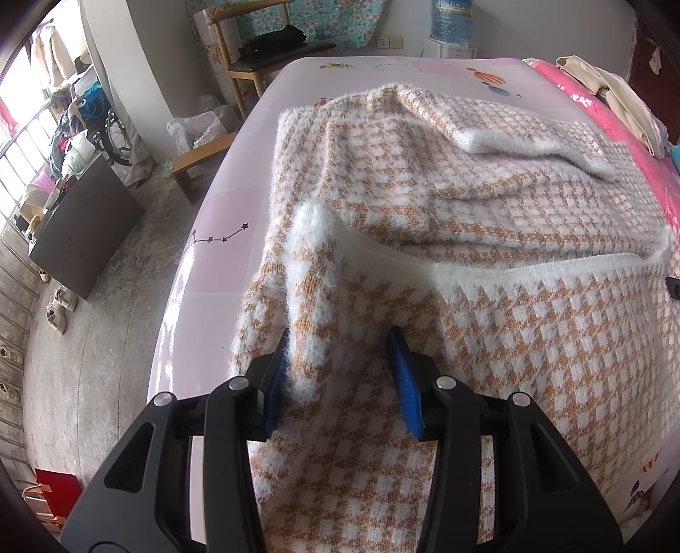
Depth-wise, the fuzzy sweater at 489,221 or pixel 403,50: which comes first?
fuzzy sweater at 489,221

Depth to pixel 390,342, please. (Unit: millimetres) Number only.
107

